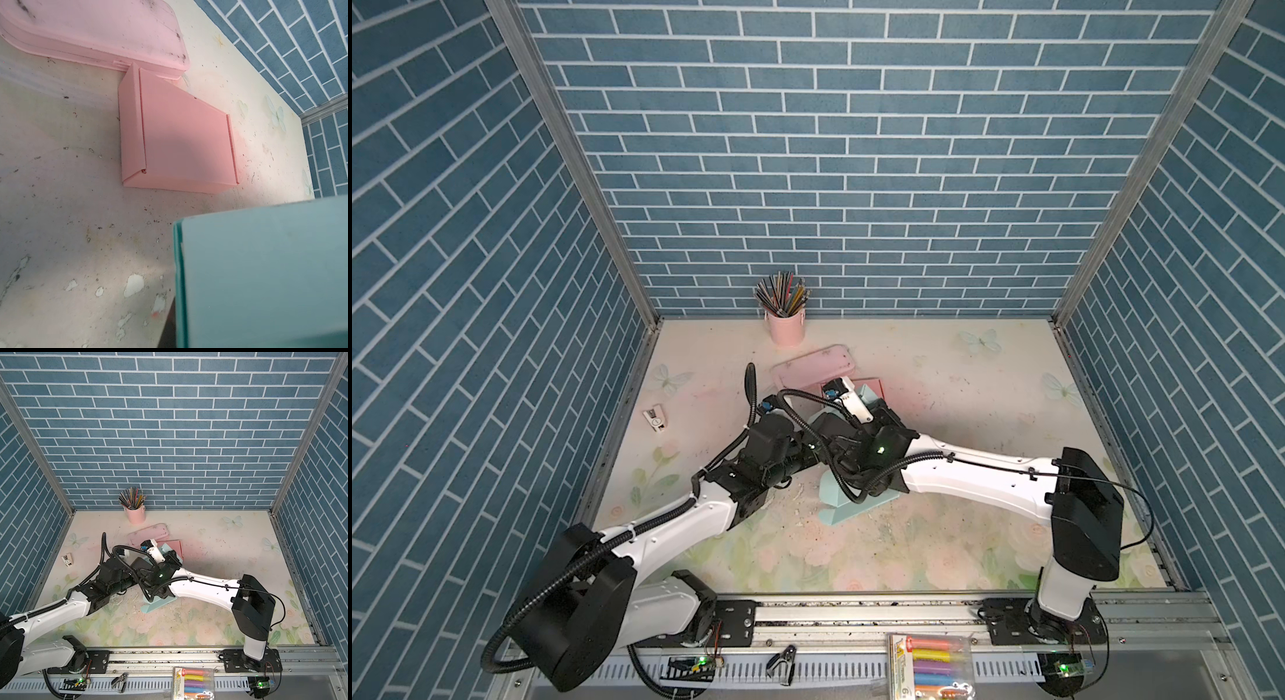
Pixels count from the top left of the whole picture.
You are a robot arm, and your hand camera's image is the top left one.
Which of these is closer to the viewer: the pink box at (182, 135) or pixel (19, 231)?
Closer: pixel (19, 231)

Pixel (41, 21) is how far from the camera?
It's 17.1 centimeters away.

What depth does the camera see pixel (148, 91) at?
Depth: 20.3 centimeters.

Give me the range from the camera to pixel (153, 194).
22.5 centimeters.

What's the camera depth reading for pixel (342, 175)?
It's 60.8 centimeters away.

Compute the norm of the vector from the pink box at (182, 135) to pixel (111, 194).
About 9.5 centimeters apart.

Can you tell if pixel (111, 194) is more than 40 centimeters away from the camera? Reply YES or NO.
NO.

